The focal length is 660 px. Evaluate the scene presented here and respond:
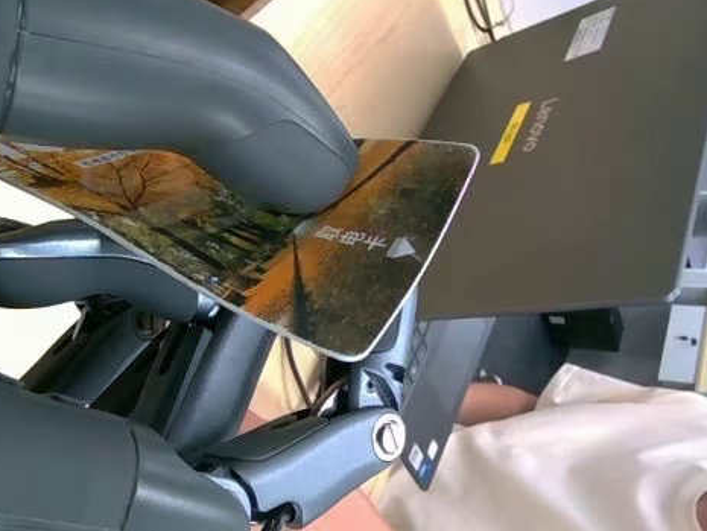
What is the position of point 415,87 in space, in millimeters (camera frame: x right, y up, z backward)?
(57, 165, -616)

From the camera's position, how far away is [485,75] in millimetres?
624

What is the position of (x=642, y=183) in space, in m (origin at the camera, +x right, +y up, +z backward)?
(0.166, 0.047, -0.381)

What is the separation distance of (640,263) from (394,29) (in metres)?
0.339

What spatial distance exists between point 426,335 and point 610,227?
0.298 m

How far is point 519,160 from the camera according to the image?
47.8 cm

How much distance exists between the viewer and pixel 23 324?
30.8 cm

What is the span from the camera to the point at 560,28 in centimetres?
59.8

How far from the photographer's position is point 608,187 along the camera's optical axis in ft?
1.296

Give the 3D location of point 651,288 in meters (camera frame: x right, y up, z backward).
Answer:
(0.146, -0.011, -0.321)

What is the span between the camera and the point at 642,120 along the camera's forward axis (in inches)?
16.69

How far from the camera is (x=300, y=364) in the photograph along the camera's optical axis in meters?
0.490

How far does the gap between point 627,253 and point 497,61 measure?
13.18 inches

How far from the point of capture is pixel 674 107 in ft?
1.359

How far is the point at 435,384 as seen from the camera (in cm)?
66.3

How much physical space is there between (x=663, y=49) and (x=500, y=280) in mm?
221
